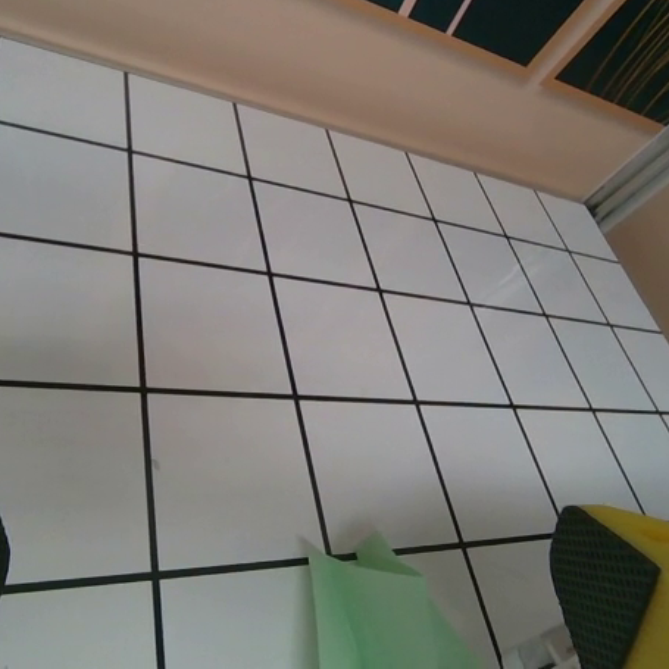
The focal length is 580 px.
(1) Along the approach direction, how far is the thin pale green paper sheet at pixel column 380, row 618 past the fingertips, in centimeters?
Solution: 14.2cm
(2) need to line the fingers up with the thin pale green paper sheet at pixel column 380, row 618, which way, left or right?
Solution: right
